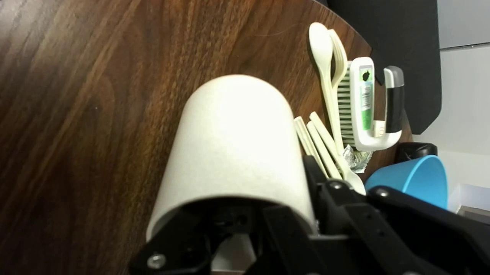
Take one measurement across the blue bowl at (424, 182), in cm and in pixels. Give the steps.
Actual size ~ 10.2 cm
Opposite edges: (381, 168), (447, 183)
Size in the image = sqrt((447 - 381)**2 + (183 - 168)**2) = 68 px
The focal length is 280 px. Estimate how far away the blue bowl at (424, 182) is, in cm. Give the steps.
Depth = focal length * actual size / size in the image = 280 * 10.2 / 68 = 42.0 cm
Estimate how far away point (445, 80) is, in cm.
111.1
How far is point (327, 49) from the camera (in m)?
0.295
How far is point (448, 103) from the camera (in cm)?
113.4
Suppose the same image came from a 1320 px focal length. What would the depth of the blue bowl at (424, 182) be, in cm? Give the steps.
Depth = focal length * actual size / size in the image = 1320 * 10.2 / 68 = 198.0 cm
